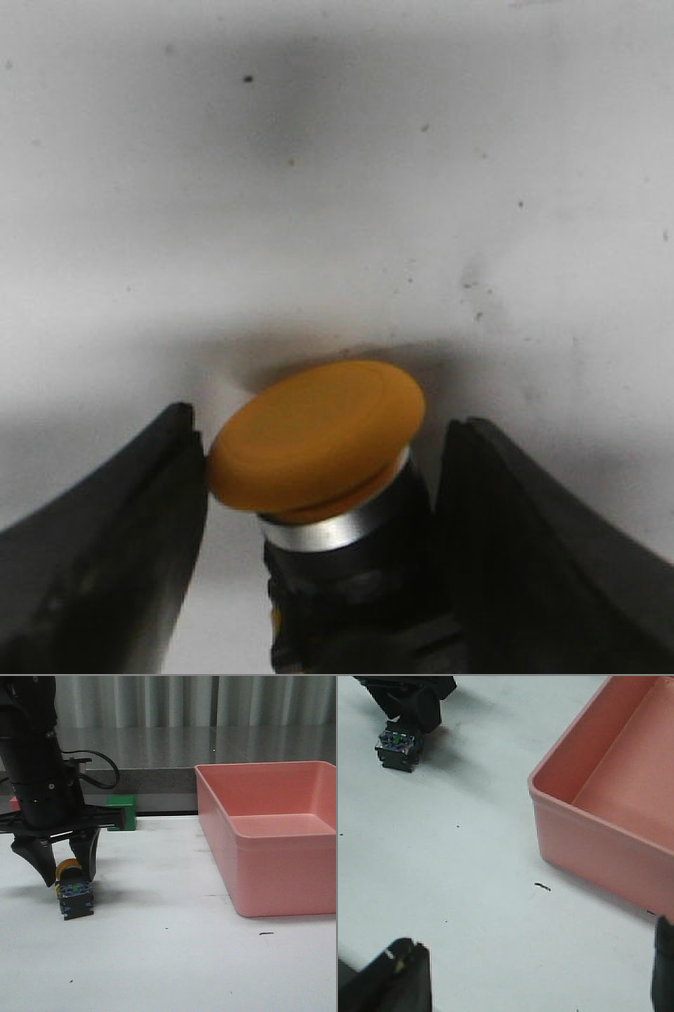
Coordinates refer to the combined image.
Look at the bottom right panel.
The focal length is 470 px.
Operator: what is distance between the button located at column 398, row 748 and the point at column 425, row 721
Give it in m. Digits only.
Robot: 0.037
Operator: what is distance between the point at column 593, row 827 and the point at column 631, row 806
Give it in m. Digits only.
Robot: 0.136
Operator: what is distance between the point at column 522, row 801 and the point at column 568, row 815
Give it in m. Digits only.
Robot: 0.131
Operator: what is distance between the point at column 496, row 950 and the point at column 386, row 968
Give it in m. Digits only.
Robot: 0.295
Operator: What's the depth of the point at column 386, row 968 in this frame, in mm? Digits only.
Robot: 96
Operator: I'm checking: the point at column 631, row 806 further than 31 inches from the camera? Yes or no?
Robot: no
